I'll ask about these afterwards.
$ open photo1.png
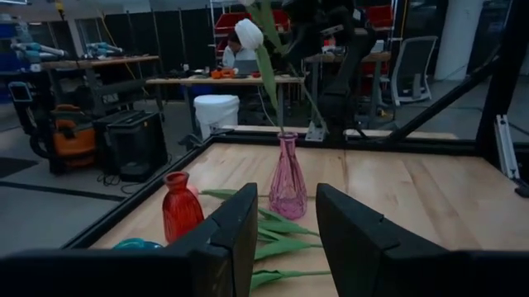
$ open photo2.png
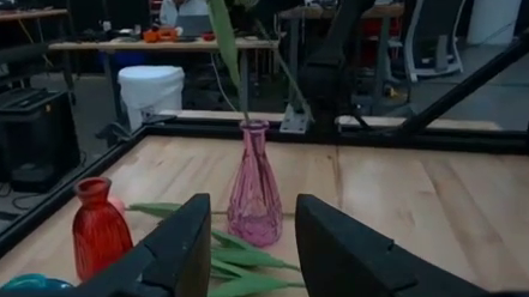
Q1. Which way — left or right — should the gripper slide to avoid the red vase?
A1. right

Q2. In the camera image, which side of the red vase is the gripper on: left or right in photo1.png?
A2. right

